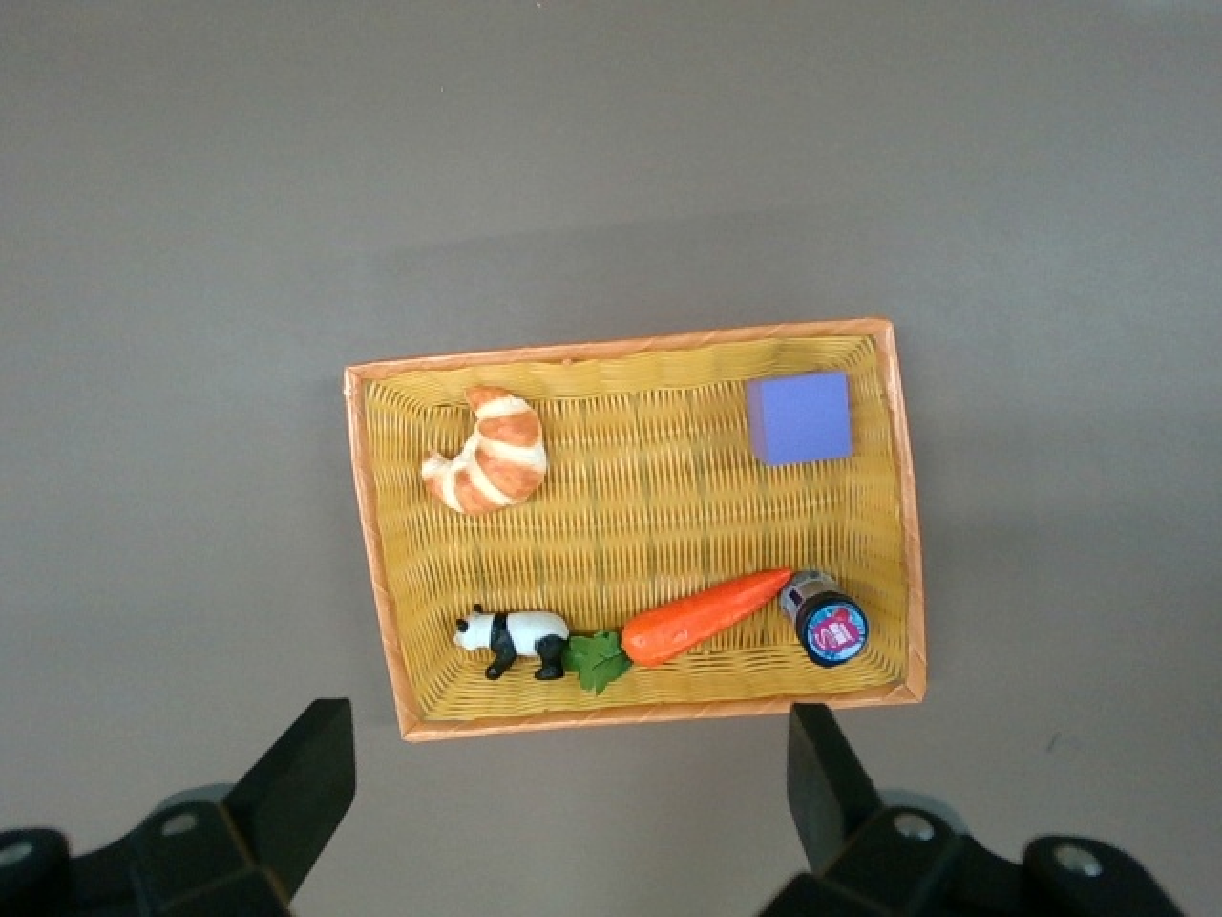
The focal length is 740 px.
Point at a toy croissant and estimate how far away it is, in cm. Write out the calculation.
Pixel: (499, 469)
Edge pixels: (458, 511), (525, 402)
Span in the image = √((525 − 458)² + (511 − 402)²) = 128 px
Real span ≈ 9.7 cm
Distance = focal length × real span ÷ span in the image = 740 × 9.7 ÷ 128 = 56.1 cm
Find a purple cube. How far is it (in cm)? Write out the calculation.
Pixel: (795, 411)
Edge pixels: (795, 377), (804, 460)
Span in the image = √((804 − 795)² + (460 − 377)²) = 83 px
Real span ≈ 5.9 cm
Distance = focal length × real span ÷ span in the image = 740 × 5.9 ÷ 83 = 52.6 cm
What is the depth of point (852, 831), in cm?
11.2
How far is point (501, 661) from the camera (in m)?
0.58
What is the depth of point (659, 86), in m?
0.57
